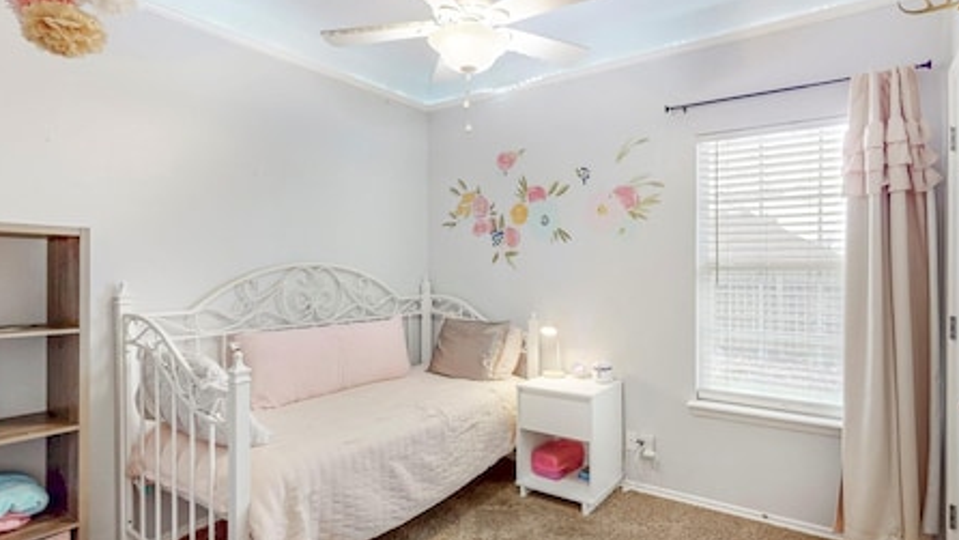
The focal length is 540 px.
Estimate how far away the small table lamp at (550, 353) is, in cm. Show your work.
Edge pixels: (549, 325), (551, 376)
True size ~ 31.1 cm
Size in the image = sqrt((551 - 549)**2 + (376 - 325)**2) = 51 px
Depth = focal length * true size / size in the image = 540 * 31.1 / 51 = 329.3 cm
